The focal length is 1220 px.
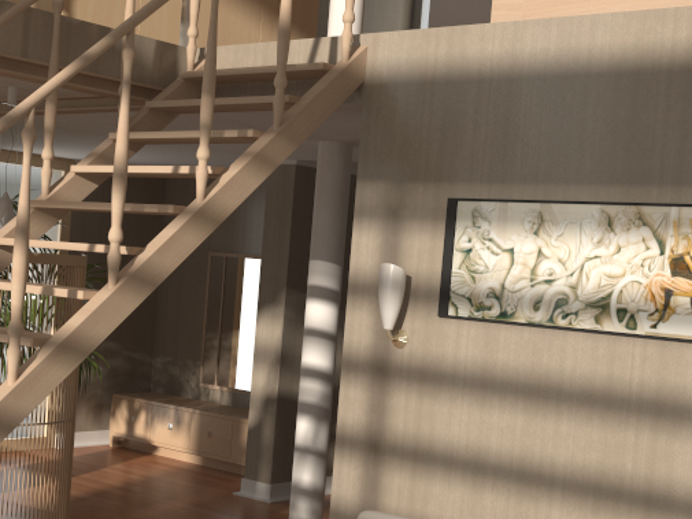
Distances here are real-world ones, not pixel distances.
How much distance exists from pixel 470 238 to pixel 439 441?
0.84m

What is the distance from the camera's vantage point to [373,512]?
4737 millimetres

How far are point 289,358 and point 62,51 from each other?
12.2 ft

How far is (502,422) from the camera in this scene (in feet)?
16.0

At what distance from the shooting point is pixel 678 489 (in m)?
4.45

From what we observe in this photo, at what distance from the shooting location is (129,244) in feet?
34.3

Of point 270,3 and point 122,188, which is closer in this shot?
point 122,188

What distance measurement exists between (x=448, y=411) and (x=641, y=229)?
1.08 metres

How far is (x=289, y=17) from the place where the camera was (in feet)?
16.3

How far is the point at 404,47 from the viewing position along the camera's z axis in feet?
17.3

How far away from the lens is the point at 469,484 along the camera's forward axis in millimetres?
4952

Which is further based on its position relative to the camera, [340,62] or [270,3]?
[270,3]

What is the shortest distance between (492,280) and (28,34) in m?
2.24

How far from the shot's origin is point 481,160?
501 cm

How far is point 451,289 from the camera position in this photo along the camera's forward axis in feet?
16.5

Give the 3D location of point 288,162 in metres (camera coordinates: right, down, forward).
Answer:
(-0.40, -0.68, 8.51)

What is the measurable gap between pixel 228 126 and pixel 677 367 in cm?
305

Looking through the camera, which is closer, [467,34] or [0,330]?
[0,330]

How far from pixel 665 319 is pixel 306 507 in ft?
10.3

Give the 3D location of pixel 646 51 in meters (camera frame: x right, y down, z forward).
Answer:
(1.08, -0.76, 4.63)

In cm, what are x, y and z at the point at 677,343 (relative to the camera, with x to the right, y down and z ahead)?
(118, 30, 449)

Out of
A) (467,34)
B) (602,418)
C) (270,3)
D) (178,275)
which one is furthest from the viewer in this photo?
(178,275)

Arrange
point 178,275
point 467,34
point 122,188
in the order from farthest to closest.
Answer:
1. point 178,275
2. point 467,34
3. point 122,188
